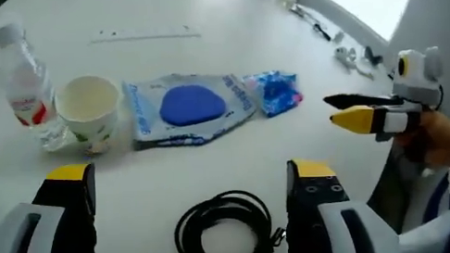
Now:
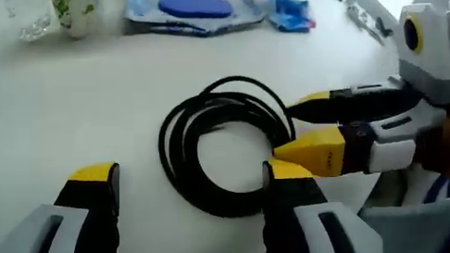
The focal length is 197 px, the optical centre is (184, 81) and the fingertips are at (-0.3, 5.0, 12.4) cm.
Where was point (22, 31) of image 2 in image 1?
[40, 139]
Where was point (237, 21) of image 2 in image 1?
[230, 123]
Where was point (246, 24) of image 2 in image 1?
[239, 123]
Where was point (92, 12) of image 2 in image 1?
[108, 138]
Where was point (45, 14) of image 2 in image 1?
[62, 129]
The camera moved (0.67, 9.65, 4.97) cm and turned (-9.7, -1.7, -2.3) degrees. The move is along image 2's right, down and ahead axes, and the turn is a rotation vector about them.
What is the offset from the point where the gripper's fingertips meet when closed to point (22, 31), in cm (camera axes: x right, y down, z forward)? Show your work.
Same point in image 1: (40, 139)
Lens distortion: too large to triangulate
Depth: about 16.4 cm
Right of the camera: about -18.6 cm
Down from the camera: about -5.8 cm
From the fingertips = (right, down, depth) - fingertips = (-18.6, -5.8, 16.4) - (-0.3, 5.0, 12.4) = (-18.3, -10.8, 4.0) cm
If I closed now, would that point be between the fingertips? no
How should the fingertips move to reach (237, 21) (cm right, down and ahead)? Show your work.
Same point in image 1: (230, 123)
Lens distortion: too large to triangulate
Depth: about 25.0 cm
Right of the camera: about 7.2 cm
Down from the camera: about -8.1 cm
From the fingertips = (right, down, depth) - fingertips = (7.2, -8.1, 25.0) - (-0.3, 5.0, 12.4) = (7.5, -13.1, 12.6) cm
If I closed now, would that point be between the fingertips? no
